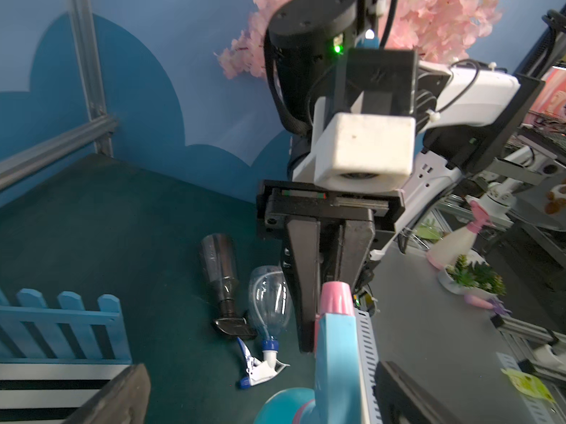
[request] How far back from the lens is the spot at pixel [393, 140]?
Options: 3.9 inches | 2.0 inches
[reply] 3.9 inches
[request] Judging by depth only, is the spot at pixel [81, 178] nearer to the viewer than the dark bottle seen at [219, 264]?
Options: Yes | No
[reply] No
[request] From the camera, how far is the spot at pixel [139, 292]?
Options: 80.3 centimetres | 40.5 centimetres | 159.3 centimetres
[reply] 40.5 centimetres
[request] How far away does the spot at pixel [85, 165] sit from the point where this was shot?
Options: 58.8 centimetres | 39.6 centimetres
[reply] 58.8 centimetres
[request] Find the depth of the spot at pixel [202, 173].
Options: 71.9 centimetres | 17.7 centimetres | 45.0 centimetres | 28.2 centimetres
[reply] 71.9 centimetres
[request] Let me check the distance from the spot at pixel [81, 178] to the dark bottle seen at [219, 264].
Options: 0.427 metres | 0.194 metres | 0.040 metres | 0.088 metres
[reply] 0.427 metres
